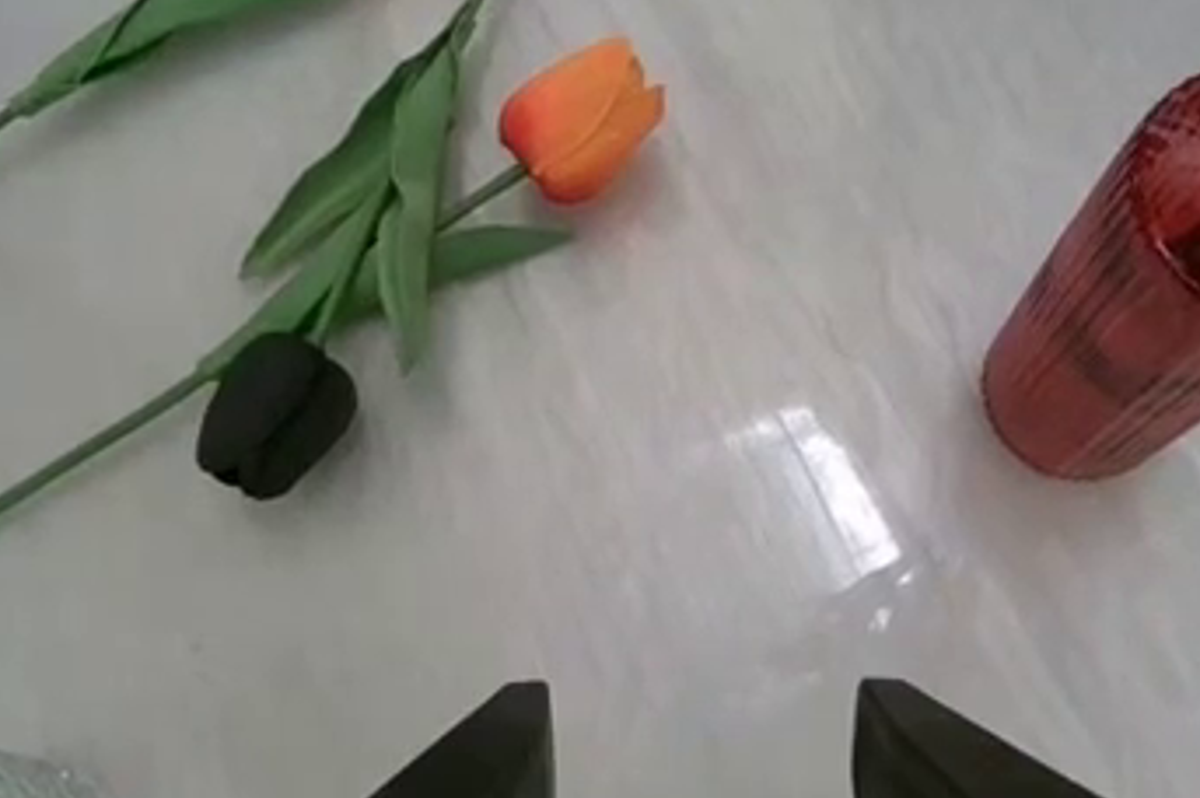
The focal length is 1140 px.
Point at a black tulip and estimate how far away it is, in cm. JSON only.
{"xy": [278, 421], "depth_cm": 29.2}
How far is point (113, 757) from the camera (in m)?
0.310
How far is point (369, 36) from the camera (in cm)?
35.1
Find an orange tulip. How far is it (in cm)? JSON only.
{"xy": [586, 117], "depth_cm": 30.6}
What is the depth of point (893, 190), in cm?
32.3
